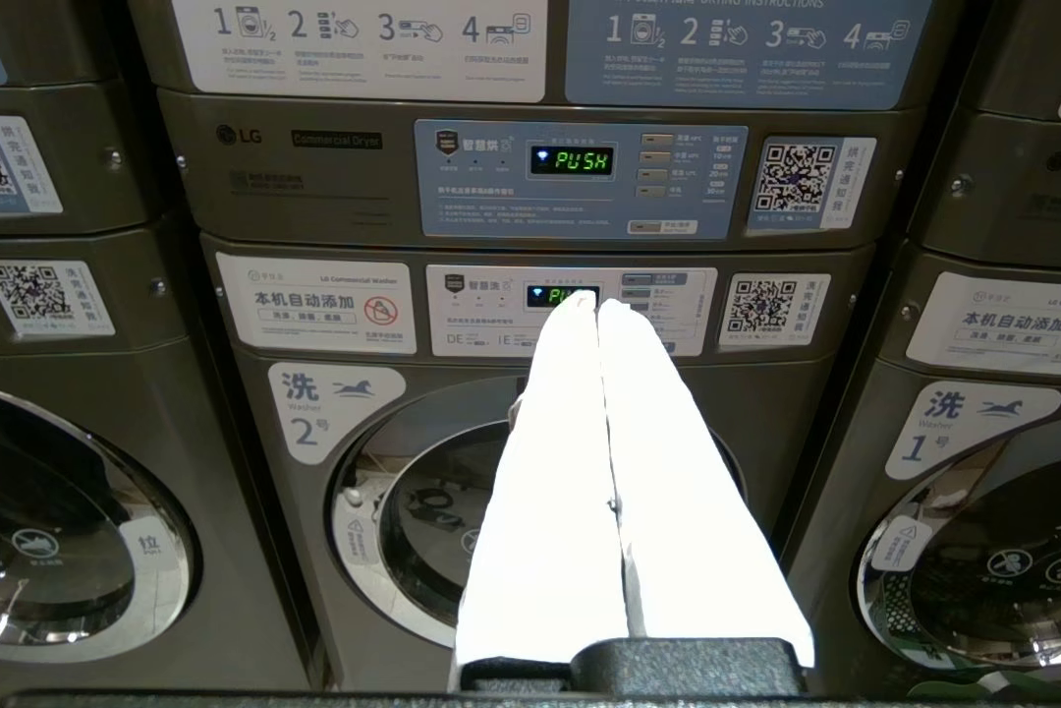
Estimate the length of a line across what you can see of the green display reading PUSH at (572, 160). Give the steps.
True span ~ 7.0 cm
Opposite edges: (531, 160), (612, 161)
Span in the image = sqrt((612 - 531)**2 + (161 - 160)**2) = 81 px
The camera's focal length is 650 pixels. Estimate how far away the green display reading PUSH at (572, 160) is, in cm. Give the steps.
Distance = focal length * true span / span in the image = 650 * 7.0 / 81 = 56.2 cm
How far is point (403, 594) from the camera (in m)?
0.91
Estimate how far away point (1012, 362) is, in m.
0.66
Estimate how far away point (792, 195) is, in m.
0.58
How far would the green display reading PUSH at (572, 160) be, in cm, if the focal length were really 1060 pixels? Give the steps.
Distance = focal length * true span / span in the image = 1060 * 7.0 / 81 = 91.6 cm
